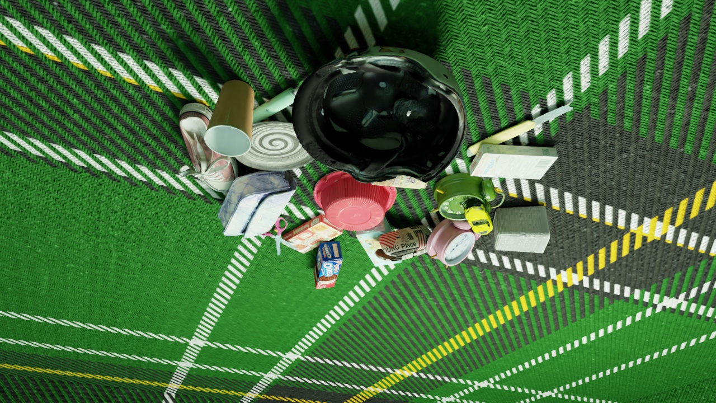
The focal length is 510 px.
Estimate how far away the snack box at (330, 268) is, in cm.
138.7
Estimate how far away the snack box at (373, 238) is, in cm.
130.9
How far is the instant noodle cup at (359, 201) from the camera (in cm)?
116.5
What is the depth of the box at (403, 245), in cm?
124.6
